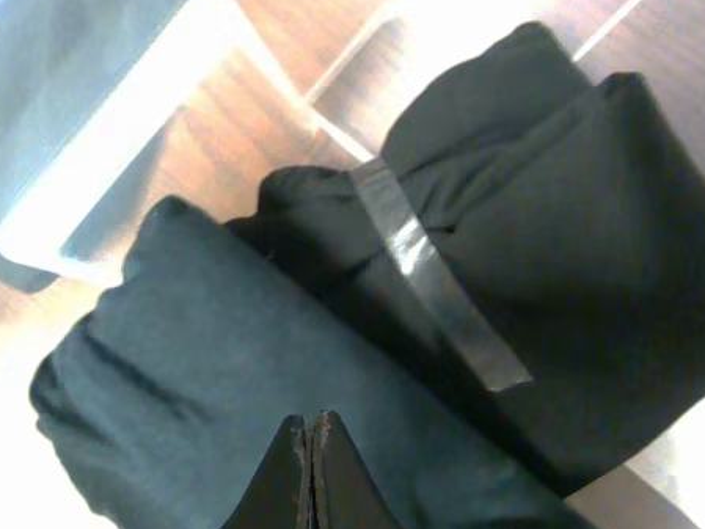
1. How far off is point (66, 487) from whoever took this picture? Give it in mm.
209 mm.
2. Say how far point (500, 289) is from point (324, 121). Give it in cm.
11 cm.
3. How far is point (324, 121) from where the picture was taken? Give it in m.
0.22 m.
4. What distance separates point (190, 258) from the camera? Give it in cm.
15 cm.
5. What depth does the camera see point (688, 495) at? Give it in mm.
198 mm.
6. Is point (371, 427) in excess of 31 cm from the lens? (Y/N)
N.
